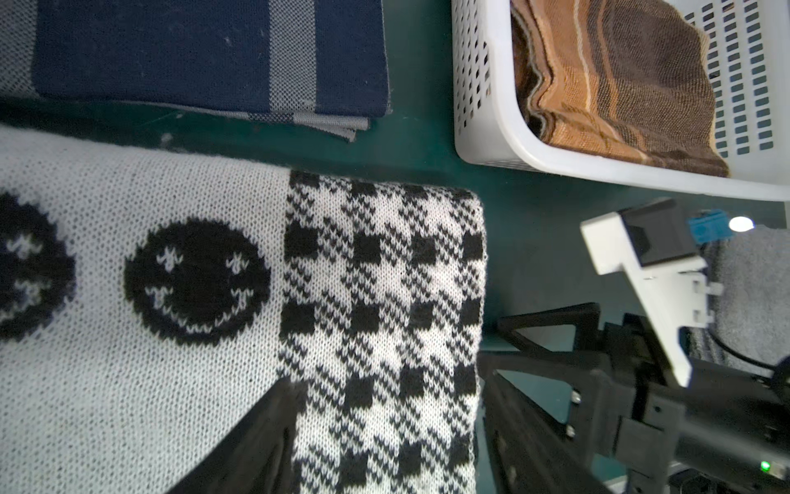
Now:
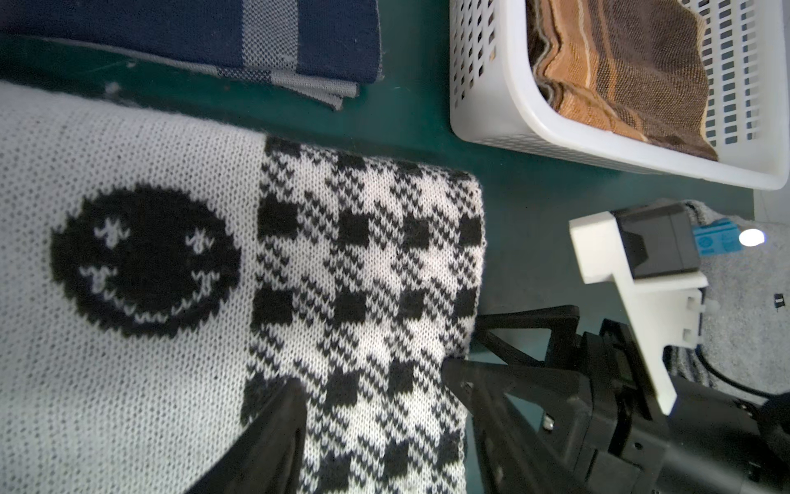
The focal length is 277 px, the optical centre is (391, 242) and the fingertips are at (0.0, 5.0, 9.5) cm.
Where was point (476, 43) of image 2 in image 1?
[475, 79]
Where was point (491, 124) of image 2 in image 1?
[490, 150]
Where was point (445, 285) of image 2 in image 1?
[451, 296]
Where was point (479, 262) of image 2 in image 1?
[481, 274]
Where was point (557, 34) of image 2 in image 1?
[549, 67]
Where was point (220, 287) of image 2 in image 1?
[254, 302]
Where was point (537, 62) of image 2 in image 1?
[530, 94]
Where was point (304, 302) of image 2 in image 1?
[324, 314]
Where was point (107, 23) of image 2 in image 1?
[162, 86]
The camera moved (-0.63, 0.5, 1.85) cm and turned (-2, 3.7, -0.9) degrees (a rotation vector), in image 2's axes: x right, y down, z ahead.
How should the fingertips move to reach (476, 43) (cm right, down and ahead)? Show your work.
Same point in image 1: (475, 79)
Lens distortion: small
Without the rotation = (475, 79) rotated by (2, -3.7, 0.9) degrees = (460, 70)
Shift in y = 70 - 43 = 27 px
Pixels from centre = 70 - 242 = -172 px
Depth = (focal length * move down - pixels from centre * move ahead) / shift = (277 * 0.5 - (-172) * 1.85) / 27 = (138.5 - (-318.2)) / 27 = 456.7 / 27 = 16.9 cm
Right of the camera ~ 5.2 cm
Down from the camera ~ -11.4 cm
Offset = (right, down, depth) - fingertips = (5.2, -11.4, 16.9) - (0.0, 5.0, 9.5) = (5.2, -16.4, 7.4) cm
Between the fingers? no
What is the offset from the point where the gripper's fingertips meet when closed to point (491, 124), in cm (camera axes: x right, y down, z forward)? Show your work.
Same point in image 1: (490, 150)
Lens distortion: small, but non-square pixels can throw off triangulation
Depth ~ 17.9 cm
Right of the camera ~ 6.4 cm
Down from the camera ~ -7.1 cm
Offset = (right, down, depth) - fingertips = (6.4, -7.1, 17.9) - (0.0, 5.0, 9.5) = (6.4, -12.1, 8.4) cm
Between the fingers? no
